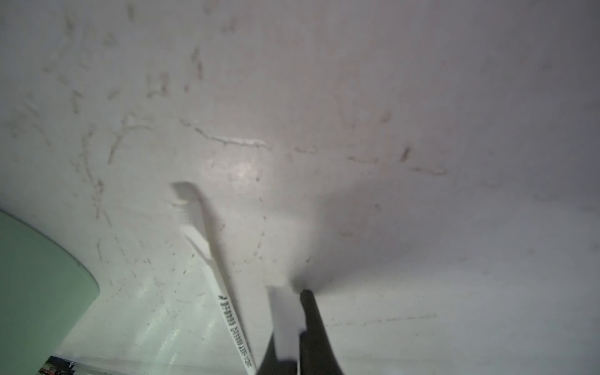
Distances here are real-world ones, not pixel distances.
The distance separating the spot at pixel 389,166 and the spot at pixel 140,198 is roughly 0.08 m.
From the lens, the spot at pixel 421,278 is about 0.08 m away.
The distance between the lens and the spot at pixel 292,192 is 0.06 m.
The distance between the lens and the spot at pixel 58,328 is 0.11 m.
